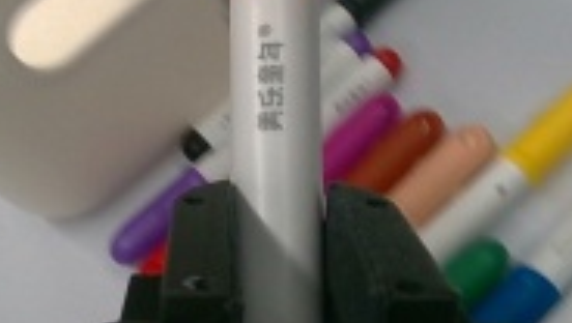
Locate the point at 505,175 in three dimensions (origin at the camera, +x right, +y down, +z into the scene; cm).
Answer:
(7.3, 0.5, 23.6)

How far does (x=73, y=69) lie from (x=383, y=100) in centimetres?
11.5

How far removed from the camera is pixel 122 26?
213 millimetres

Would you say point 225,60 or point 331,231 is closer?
point 331,231

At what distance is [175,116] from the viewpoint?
26.2 centimetres

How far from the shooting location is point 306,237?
0.098 metres

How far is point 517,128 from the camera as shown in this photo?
0.846 feet

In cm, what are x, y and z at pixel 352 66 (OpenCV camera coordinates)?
(2.5, -3.7, 27.1)

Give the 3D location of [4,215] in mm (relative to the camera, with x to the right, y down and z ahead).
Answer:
(-124, 24, 284)

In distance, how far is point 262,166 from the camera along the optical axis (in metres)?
0.102

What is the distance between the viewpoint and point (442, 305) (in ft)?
0.243

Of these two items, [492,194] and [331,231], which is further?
[492,194]

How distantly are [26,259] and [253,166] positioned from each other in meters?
0.202

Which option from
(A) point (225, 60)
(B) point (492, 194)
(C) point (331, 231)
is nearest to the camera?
(C) point (331, 231)

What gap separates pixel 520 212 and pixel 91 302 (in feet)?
0.531

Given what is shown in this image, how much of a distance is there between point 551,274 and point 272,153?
14.8 cm

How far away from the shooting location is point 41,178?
0.238 metres

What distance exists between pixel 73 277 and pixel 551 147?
184mm

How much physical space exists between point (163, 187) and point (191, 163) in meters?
0.016

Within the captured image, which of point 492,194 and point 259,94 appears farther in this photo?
point 492,194

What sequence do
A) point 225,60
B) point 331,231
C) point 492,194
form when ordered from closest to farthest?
point 331,231 → point 492,194 → point 225,60

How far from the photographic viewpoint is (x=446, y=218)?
0.234 m

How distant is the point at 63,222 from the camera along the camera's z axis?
27.7 cm
